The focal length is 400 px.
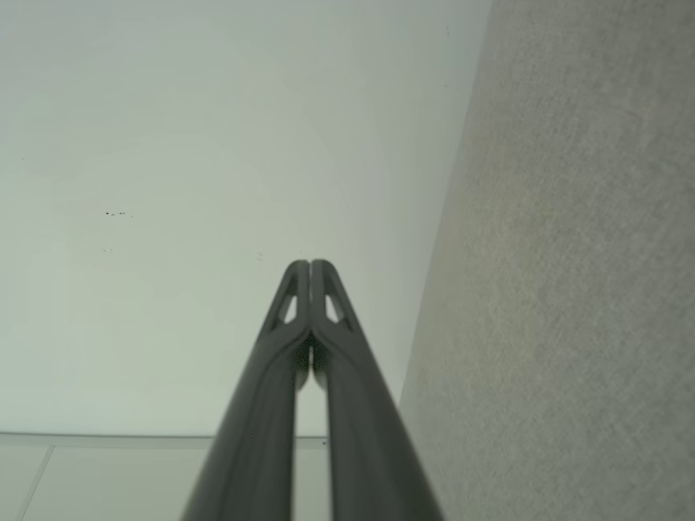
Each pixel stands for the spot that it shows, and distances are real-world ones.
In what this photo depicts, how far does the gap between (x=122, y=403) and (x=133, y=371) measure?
0.110 meters

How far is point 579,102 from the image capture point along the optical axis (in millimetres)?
192

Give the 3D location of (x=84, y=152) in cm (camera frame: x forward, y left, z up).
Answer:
(55.0, 39.9, 16.5)

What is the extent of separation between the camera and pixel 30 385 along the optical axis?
0.778 meters

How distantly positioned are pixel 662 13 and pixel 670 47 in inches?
0.56

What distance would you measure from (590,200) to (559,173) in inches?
1.08

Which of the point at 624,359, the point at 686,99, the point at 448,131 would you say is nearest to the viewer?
the point at 686,99

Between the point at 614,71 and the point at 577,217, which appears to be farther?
the point at 577,217

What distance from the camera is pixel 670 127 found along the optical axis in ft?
0.482

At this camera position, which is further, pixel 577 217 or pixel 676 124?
pixel 577 217

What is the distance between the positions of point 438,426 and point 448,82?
1.438 ft

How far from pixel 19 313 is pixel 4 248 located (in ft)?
0.492

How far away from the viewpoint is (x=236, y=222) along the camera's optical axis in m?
0.639

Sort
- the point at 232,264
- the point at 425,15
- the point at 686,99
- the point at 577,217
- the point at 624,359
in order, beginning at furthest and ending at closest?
the point at 232,264, the point at 425,15, the point at 577,217, the point at 624,359, the point at 686,99

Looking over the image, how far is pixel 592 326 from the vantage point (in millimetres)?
186

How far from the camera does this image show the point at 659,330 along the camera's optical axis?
0.154 metres

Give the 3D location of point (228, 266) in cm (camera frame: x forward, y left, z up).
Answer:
(68.1, 21.1, -1.0)

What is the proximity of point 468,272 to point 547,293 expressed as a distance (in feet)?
0.345

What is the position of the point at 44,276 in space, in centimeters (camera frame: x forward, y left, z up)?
(64.2, 54.0, -2.9)

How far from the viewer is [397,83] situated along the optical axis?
54.5cm

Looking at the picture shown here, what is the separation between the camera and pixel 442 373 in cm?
38.6

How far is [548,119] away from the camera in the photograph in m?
0.216

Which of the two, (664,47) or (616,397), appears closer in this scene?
(664,47)
